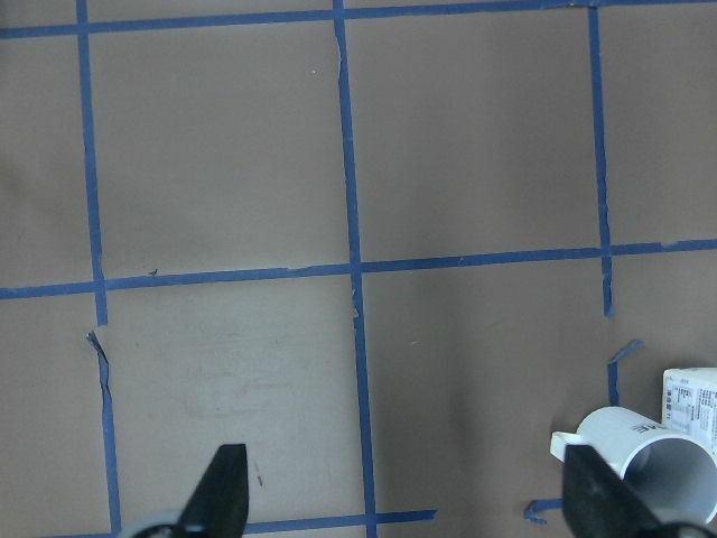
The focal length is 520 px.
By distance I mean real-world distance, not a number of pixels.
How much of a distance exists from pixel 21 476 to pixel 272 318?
277 millimetres

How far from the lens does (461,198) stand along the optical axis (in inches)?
19.35

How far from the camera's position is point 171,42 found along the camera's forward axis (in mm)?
483

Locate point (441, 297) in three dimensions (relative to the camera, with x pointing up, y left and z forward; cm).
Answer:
(-2.5, -7.6, 49.2)

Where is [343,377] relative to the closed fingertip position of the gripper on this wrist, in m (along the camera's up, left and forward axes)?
(-0.043, 0.029, 0.330)

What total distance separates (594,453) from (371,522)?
0.41m

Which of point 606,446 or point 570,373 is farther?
point 570,373

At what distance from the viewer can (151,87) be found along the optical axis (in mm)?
483

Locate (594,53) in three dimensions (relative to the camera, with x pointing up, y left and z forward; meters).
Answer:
(0.207, -0.222, 0.494)

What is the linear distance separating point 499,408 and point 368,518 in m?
0.16

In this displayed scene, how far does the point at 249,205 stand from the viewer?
48.6cm

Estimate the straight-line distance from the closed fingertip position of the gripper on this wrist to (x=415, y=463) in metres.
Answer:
0.36

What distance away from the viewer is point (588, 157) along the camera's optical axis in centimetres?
49.5

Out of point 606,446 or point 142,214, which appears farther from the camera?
point 142,214

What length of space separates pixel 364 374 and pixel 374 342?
0.03 m

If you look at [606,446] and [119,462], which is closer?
[606,446]

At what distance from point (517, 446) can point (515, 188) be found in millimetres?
245

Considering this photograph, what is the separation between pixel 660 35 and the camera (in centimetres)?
49.5

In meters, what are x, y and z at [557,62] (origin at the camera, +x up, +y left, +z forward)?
(0.198, -0.186, 0.493)

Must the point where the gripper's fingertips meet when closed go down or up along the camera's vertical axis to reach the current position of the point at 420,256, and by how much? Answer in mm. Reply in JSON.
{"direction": "up", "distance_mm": 72}

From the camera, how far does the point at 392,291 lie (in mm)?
491

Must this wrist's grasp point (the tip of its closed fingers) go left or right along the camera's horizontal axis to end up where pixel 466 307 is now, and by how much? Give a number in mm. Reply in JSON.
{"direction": "right", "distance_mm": 87}

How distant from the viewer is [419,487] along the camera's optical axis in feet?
1.62

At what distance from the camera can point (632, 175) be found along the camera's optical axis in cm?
49.6

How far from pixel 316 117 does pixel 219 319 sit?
21.1 centimetres
